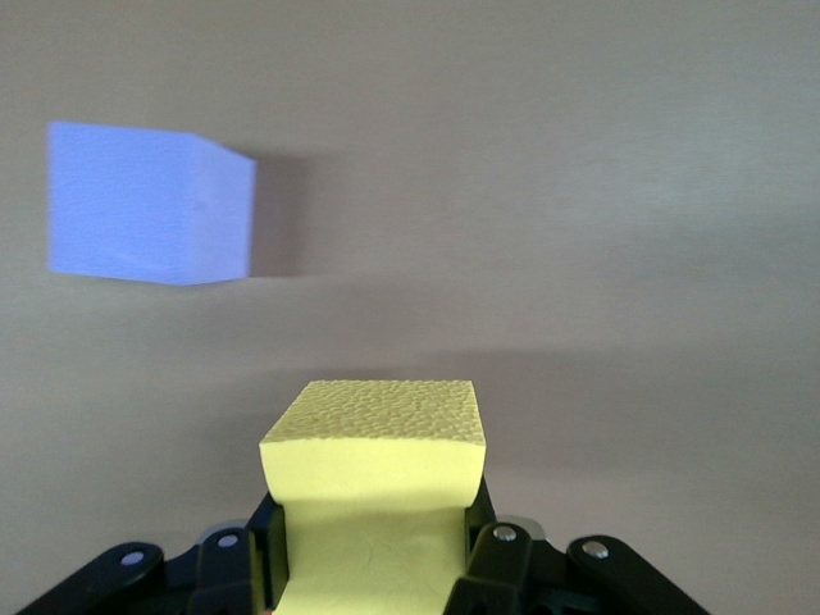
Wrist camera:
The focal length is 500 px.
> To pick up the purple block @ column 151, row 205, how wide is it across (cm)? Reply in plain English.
The true width of the purple block @ column 151, row 205 is 5.8cm.
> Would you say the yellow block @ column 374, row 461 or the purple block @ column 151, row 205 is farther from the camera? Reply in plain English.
In terms of distance to the camera, between the yellow block @ column 374, row 461 and the purple block @ column 151, row 205 the larger belongs to the purple block.
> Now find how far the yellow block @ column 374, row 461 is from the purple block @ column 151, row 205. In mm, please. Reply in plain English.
The actual distance between the purple block @ column 151, row 205 and the yellow block @ column 374, row 461 is close to 140mm.
